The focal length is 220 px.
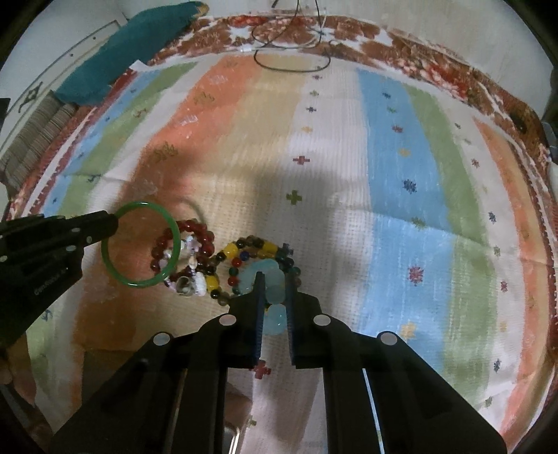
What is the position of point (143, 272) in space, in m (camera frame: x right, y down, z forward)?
(-0.145, 0.047, 0.194)

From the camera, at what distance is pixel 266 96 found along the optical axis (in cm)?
30.8

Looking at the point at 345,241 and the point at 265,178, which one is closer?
the point at 345,241

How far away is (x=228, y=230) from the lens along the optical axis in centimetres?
21.6

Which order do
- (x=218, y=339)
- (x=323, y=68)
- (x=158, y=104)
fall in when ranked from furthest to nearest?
(x=323, y=68) → (x=158, y=104) → (x=218, y=339)

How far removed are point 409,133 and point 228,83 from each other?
333 mm

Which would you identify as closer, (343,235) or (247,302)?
(247,302)

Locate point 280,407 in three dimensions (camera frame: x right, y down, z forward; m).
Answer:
(0.002, 0.159, 0.142)

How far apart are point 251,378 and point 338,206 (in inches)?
7.44

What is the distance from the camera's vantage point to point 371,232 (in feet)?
0.670

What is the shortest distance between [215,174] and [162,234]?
0.093m

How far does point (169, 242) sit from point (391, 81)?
21.07 inches

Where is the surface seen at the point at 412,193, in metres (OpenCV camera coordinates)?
(0.166, -0.043, 0.227)

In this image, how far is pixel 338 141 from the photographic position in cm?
26.1

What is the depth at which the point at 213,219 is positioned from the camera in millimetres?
221

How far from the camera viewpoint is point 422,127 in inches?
11.27

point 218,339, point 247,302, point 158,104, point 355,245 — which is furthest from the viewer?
point 158,104

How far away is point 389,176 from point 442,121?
0.262 m

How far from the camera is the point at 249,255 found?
0.202 meters

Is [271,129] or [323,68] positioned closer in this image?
[271,129]

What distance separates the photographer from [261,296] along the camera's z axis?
9.7cm

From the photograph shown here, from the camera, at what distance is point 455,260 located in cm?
19.0

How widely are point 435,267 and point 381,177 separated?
12.6 centimetres
